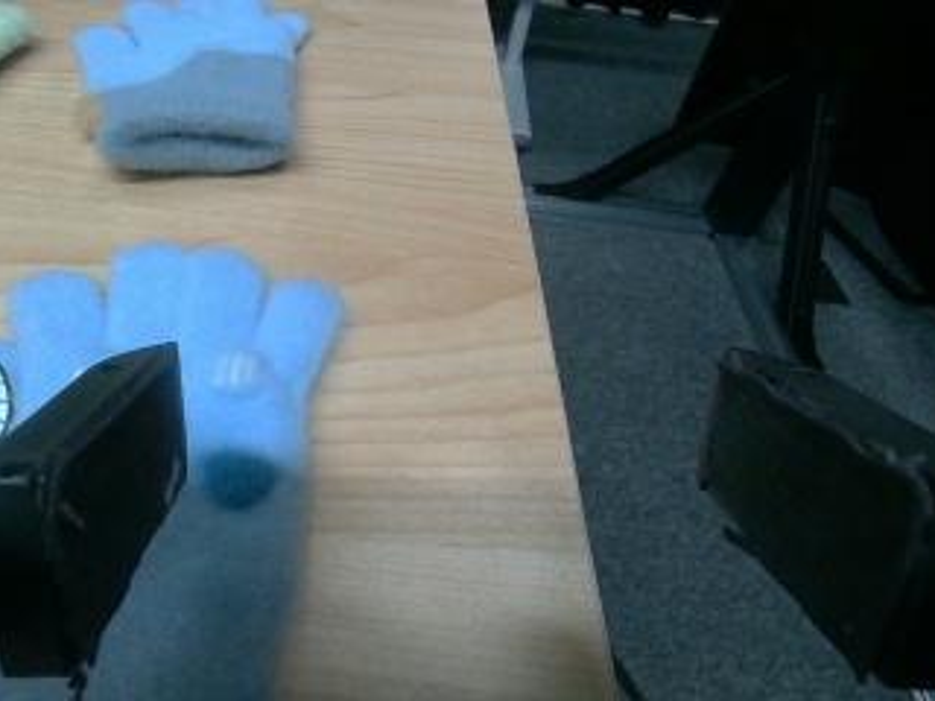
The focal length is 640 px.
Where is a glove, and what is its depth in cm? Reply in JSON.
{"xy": [188, 74], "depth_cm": 21.2}
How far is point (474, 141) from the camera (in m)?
0.23
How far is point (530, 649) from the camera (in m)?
0.11
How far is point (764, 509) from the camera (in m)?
0.08
